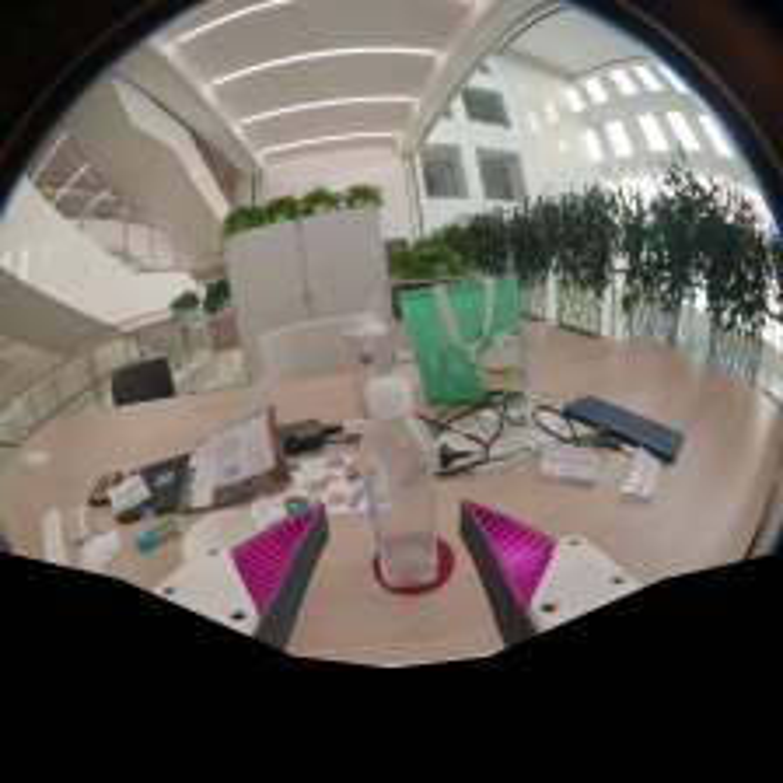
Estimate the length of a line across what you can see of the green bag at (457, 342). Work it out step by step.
Real size ≈ 23.1 cm
Edges: (413, 349), (521, 334)
Size in pixels = √((521 - 413)² + (349 - 334)²) = 109 px
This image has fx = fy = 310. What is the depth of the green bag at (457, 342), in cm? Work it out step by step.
Depth = focal length × real size / size in pixels = 310 × 23.1 / 109 = 65.7 cm
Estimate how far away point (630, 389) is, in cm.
61.7
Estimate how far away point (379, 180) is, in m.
5.221
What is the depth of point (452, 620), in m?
0.222
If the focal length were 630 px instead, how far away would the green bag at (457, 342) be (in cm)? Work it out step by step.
Depth = focal length × real size / size in pixels = 630 × 23.1 / 109 = 133.5 cm
